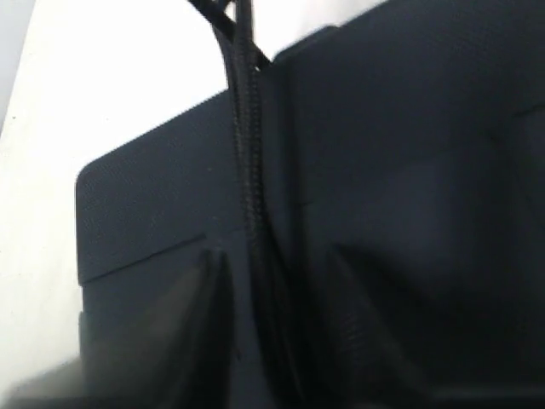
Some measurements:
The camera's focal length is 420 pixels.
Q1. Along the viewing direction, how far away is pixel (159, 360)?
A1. About 6.4 cm.

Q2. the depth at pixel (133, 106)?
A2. About 30.5 cm.

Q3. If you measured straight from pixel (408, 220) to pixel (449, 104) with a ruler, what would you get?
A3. About 3.1 cm.

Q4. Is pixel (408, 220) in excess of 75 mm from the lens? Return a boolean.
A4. True

